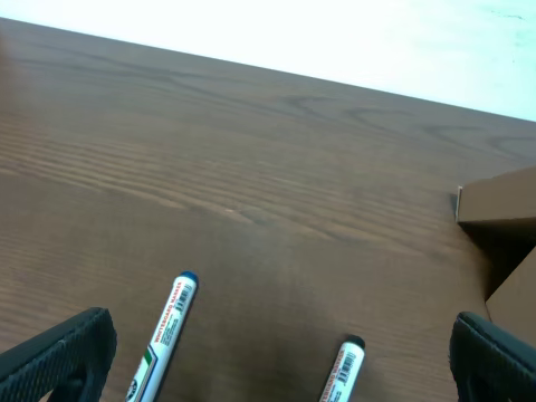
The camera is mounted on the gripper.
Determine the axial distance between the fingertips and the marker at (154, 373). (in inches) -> 2.9
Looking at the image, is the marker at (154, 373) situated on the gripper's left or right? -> left
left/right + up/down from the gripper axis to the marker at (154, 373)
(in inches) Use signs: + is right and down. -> -2.8, 4.3
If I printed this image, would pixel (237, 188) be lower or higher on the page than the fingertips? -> higher
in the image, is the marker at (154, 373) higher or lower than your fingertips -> lower
